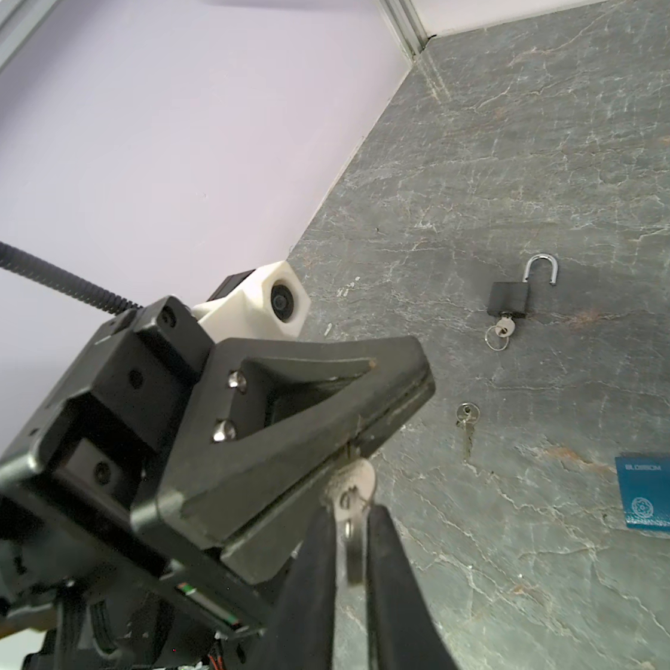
Prompt: Someone named the side of the blue lock at pixel [655, 488] that the key at pixel [468, 410] is on and got it wrong. Which side did they name, right or left?
Response: Right.

Prompt: Would the left-right distance between the blue lock at pixel [655, 488] and the key at pixel [468, 410] start shrinking if the blue lock at pixel [655, 488] rolled toward the left of the picture?
Response: Yes.

